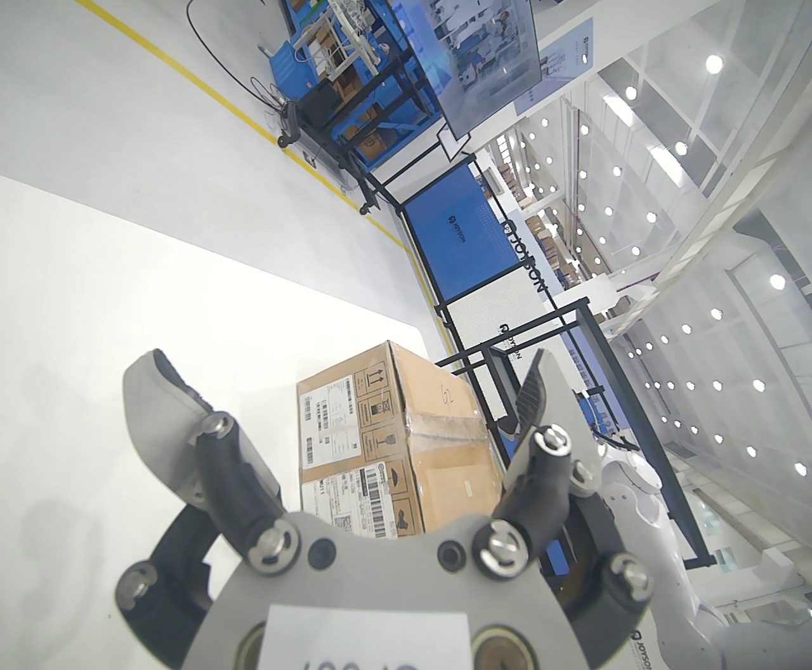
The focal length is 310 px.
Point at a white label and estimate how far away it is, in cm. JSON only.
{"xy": [328, 410], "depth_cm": 39.4}
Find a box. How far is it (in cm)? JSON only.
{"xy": [396, 454], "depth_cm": 32.3}
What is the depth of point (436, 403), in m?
0.418
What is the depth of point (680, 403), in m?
4.765
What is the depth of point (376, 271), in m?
2.592
